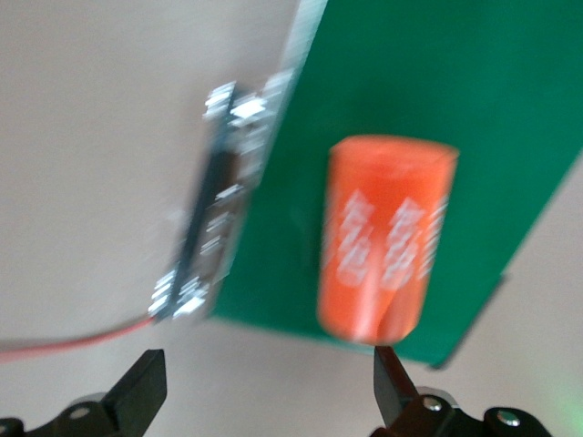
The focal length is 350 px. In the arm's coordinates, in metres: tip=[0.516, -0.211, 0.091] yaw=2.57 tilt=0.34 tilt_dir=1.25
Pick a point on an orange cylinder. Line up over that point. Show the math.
Orange cylinder: pixel (389, 182)
Going straight down, the gripper lands at: (270, 314)
Offset right in the image ≈ 0.051 m
Offset up in the image ≈ 0.080 m
Image right, in the arm's axes = (cos(yaw), sin(yaw)) = (cos(2.57), sin(2.57)) = (-0.841, 0.541)
Image up, in the arm's axes = (-sin(yaw), cos(yaw)) = (-0.541, -0.841)
Move = offset right · image right + offset up · image up = 0.051 · (-0.841, 0.541) + 0.080 · (-0.541, -0.841) = (-0.086, -0.040) m
Target = tip + move = (0.516, -0.211) + (-0.086, -0.040) = (0.430, -0.251) m
Distance to move = √((-0.086)² + (-0.040)²) = 0.095 m
Already lined up (within 0.02 m)? 0.095 ≥ 0.02, so no
